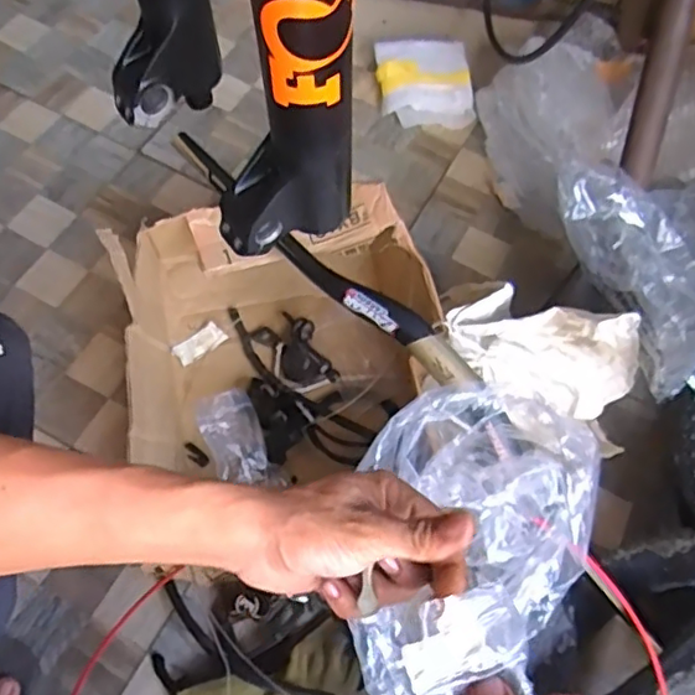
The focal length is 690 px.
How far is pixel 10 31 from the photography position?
108.6 centimetres

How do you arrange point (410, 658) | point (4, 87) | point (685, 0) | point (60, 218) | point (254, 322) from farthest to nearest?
point (4, 87) > point (60, 218) > point (254, 322) > point (685, 0) > point (410, 658)

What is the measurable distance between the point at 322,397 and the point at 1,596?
419mm

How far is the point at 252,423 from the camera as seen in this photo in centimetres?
76.3

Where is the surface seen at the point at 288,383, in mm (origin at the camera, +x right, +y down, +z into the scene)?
(-69, 42, 805)

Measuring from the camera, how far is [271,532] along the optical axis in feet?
1.23

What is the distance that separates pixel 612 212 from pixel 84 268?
64.5 cm

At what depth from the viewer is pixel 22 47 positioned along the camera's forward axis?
42.08 inches

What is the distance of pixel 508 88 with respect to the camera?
1003 millimetres

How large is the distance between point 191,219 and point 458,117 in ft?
1.68

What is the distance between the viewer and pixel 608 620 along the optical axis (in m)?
0.76

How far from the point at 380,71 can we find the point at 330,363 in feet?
1.66

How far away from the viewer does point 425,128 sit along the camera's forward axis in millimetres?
1056

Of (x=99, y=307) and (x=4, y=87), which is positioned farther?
(x=4, y=87)

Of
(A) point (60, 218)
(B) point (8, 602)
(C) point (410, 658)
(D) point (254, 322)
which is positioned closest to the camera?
(C) point (410, 658)

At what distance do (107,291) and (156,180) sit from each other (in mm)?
196

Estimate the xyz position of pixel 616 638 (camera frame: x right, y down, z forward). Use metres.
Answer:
(0.288, 0.312, 0.752)

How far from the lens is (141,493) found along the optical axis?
374 millimetres

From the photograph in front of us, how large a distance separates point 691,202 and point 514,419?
0.44 metres

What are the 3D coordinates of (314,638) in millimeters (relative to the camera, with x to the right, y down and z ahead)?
(-34, 299, 716)

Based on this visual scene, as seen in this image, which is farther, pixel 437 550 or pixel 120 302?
pixel 120 302

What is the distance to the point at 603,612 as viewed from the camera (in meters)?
0.74

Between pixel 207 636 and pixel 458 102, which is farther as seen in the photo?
pixel 458 102
